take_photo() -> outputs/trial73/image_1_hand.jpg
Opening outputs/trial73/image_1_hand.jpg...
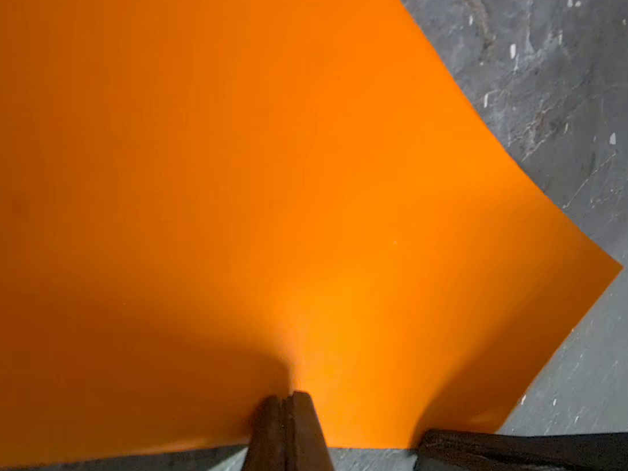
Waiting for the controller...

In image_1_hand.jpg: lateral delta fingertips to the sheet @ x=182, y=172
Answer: left by 0.7 inches
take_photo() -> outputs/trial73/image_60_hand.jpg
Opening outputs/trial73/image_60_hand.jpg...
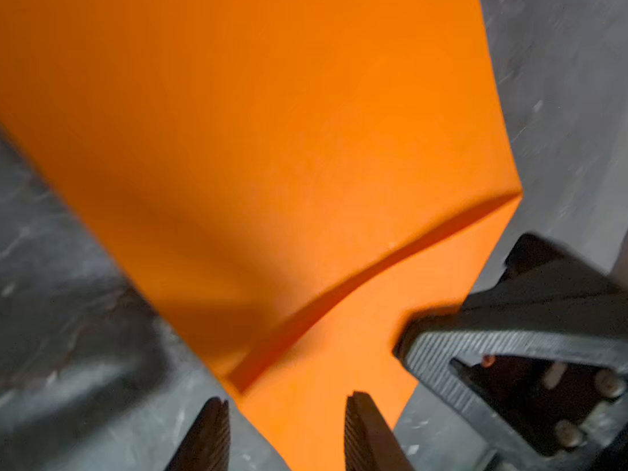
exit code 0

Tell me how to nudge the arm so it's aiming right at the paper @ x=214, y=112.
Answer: left by 0.5 inches, then up by 2.6 inches
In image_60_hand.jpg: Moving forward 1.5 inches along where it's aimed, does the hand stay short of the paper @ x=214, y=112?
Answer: no
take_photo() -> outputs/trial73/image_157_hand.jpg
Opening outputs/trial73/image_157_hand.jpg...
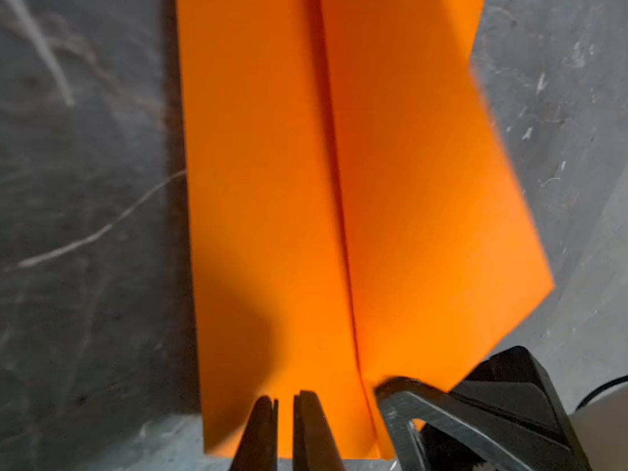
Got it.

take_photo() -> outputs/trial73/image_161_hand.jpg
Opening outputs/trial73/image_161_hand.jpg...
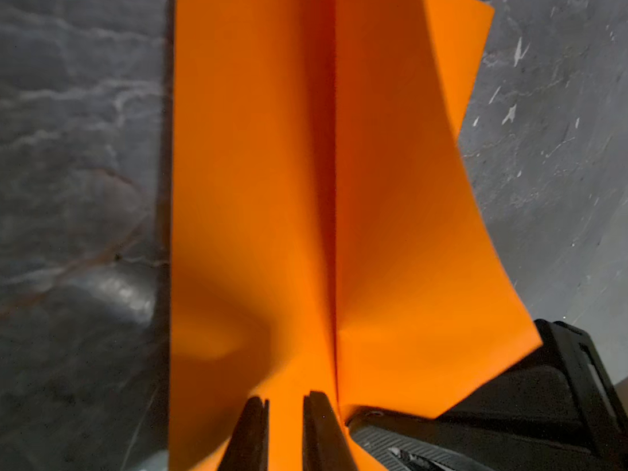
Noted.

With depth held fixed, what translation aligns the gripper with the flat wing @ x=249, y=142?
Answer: left by 0.2 inches, then up by 2.5 inches
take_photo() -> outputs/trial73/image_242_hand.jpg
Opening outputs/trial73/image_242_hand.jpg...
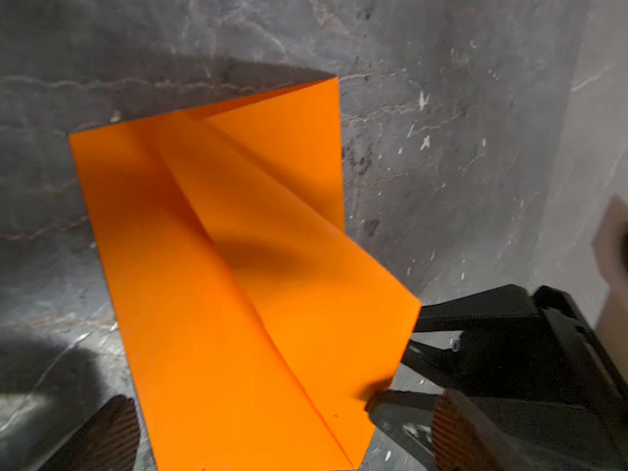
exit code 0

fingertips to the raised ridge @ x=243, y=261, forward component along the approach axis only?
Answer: 1.3 inches
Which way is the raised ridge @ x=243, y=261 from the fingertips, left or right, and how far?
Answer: left by 0.4 inches
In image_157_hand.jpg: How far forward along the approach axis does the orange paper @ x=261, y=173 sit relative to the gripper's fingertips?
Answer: 0.4 inches
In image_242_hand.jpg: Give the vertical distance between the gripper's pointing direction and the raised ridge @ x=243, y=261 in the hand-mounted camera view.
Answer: up by 0.8 inches
